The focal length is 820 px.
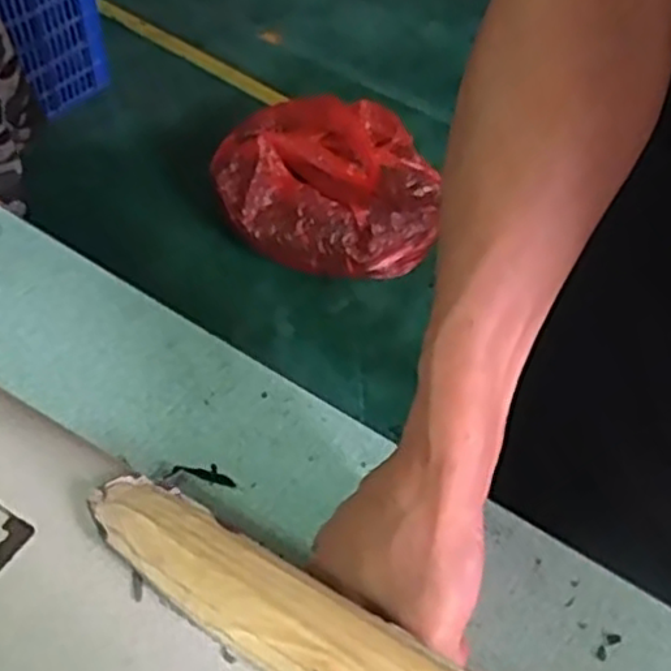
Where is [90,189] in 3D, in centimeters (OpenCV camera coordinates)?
(-48.0, -28.6, 161.6)

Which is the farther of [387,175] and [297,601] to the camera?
[387,175]

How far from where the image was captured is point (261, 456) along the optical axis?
45.9 cm

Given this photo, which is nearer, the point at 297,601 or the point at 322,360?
the point at 297,601

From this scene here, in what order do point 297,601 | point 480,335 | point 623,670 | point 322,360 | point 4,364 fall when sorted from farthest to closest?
point 322,360
point 4,364
point 623,670
point 480,335
point 297,601

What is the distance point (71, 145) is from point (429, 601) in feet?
5.126

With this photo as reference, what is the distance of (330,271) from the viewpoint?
1504 mm

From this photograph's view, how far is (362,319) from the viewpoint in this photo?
1.455m

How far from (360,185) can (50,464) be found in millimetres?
1240

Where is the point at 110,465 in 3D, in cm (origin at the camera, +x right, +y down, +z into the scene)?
(-8.3, 4.8, 30.0)

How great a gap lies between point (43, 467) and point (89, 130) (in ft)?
5.075

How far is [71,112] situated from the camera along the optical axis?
5.625ft

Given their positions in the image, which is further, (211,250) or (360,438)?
(211,250)

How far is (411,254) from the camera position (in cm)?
151.6

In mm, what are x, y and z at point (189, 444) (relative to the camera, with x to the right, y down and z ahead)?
(-82, 61, 459)

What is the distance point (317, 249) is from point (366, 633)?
1.226 meters

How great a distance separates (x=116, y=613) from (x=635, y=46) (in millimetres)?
280

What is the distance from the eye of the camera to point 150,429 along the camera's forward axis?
465 mm

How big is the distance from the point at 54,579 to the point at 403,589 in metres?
0.138

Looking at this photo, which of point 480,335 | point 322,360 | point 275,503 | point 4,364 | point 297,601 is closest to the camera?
point 297,601

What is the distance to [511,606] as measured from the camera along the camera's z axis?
412 mm

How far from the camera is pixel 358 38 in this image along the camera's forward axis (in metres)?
1.977

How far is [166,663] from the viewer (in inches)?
9.96
